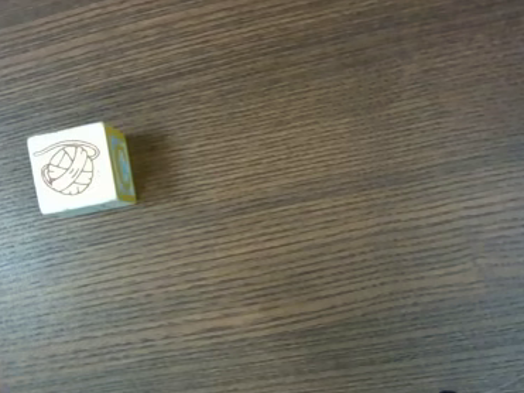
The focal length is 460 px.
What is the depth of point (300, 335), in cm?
19.2
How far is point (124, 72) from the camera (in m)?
0.196
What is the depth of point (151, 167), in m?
0.196
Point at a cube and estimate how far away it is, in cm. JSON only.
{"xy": [79, 154], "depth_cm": 16.8}
